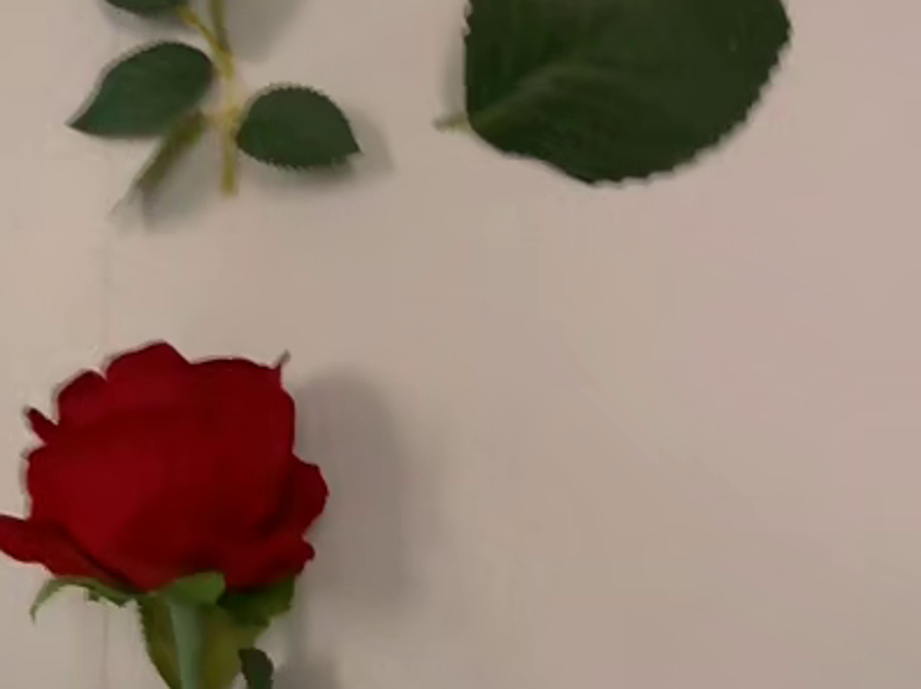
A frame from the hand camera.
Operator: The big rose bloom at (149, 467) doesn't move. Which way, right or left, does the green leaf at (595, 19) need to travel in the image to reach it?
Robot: left
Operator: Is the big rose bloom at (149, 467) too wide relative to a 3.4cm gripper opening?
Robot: yes
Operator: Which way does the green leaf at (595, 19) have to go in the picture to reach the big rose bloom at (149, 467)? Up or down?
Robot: down
